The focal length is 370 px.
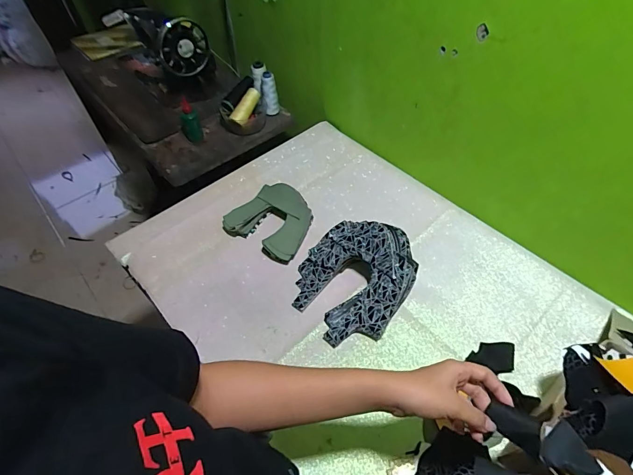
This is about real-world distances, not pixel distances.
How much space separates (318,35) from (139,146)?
0.524 metres

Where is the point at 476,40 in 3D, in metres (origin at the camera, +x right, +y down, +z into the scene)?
(0.253, -0.311, 0.579)

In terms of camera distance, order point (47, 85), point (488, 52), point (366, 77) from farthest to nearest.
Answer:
point (47, 85) > point (366, 77) > point (488, 52)

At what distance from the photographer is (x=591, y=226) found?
61.6 cm

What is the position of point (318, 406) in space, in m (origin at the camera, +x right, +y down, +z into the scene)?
(0.002, 0.173, 0.377)

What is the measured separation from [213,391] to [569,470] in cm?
39.7

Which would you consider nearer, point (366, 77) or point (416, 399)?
point (416, 399)

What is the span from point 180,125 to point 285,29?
14.19 inches

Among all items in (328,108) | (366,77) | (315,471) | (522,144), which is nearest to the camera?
(315,471)

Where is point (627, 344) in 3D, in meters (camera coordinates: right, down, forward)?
(0.417, 0.143, 0.492)

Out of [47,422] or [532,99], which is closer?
[47,422]

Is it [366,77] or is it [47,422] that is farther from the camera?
[366,77]

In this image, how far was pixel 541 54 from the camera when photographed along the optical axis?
537mm

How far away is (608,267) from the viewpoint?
2.039ft

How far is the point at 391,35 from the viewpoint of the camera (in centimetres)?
73.4

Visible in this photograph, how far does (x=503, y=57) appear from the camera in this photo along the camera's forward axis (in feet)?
1.868

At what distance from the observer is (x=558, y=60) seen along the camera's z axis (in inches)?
20.81

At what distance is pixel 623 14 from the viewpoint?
44.4 centimetres

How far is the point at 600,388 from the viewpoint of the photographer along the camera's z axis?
0.452m

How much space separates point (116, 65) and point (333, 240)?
96.2 centimetres

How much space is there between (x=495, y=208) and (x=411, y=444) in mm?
480

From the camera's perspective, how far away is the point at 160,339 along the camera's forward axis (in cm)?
31.6

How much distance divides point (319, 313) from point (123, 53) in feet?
3.464
